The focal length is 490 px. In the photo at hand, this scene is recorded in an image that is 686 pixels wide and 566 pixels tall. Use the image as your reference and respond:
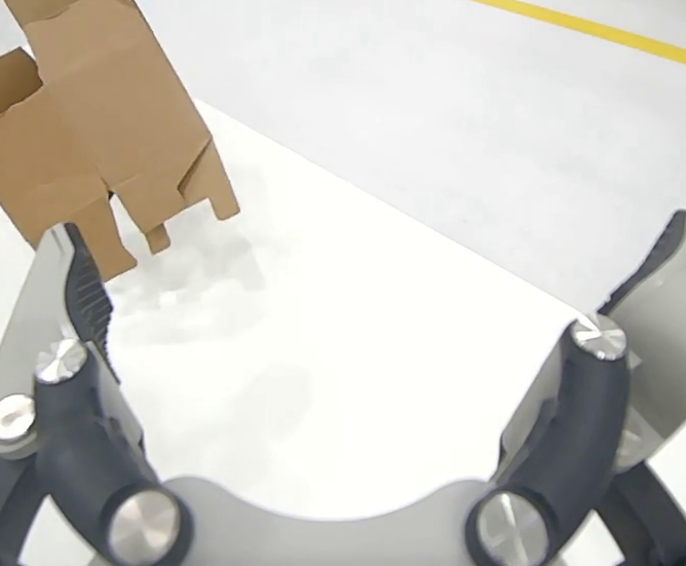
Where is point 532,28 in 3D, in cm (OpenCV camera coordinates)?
(68.9, -90.9, 159.7)

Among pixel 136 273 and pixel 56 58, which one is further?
pixel 136 273

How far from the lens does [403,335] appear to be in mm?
384

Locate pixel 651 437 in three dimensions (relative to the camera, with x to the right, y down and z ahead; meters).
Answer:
(0.048, 0.024, 0.078)

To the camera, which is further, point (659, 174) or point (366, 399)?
point (659, 174)

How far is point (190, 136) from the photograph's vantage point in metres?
0.338

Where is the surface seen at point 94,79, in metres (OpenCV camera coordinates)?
(-0.166, -0.133, 0.309)

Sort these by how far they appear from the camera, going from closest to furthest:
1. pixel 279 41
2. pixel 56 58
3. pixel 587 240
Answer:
pixel 56 58, pixel 587 240, pixel 279 41

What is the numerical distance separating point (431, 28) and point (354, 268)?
1.541 m

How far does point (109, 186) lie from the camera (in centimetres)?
33.3

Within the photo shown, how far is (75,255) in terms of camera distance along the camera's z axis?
10.8cm

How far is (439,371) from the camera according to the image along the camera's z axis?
1.205 feet

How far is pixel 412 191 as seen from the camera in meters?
1.257

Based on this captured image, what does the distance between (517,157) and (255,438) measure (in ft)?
3.823

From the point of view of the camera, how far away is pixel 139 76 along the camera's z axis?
31.6 cm

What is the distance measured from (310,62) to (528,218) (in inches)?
34.93

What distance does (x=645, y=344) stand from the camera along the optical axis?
7.5cm

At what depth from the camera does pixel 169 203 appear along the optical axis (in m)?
0.349

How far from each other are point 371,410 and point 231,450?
0.098 m

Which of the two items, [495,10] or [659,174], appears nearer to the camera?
[659,174]

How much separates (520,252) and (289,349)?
0.890 metres

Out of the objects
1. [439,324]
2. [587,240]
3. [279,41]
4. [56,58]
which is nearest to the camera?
[56,58]

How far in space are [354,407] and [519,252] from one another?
2.928 ft
